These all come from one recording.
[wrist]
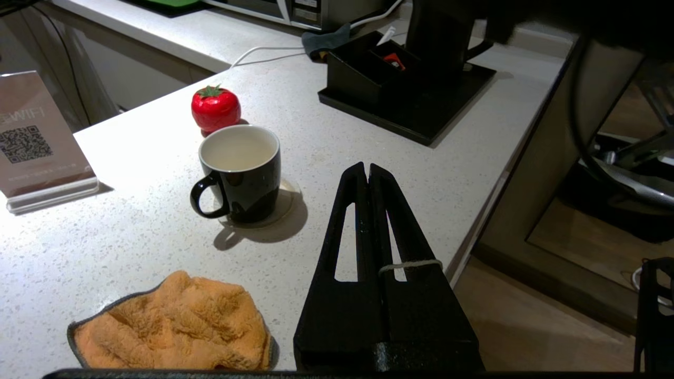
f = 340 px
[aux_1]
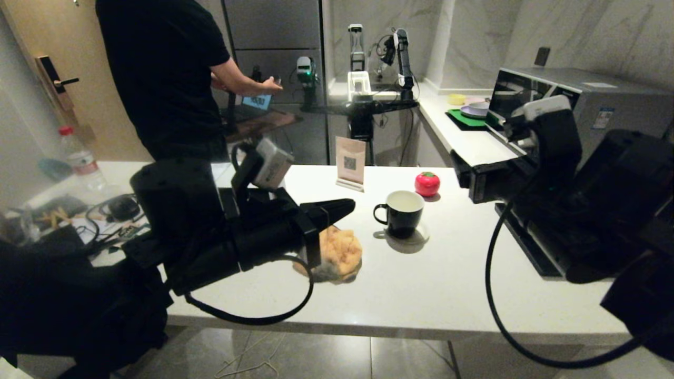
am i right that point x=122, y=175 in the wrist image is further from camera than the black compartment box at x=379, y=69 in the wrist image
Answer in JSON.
{"result": false}
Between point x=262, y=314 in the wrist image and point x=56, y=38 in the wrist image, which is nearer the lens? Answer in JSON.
{"result": "point x=262, y=314 in the wrist image"}
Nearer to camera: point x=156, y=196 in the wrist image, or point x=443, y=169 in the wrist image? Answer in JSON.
{"result": "point x=156, y=196 in the wrist image"}
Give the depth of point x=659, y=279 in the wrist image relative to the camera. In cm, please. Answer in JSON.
{"result_cm": 50.0}
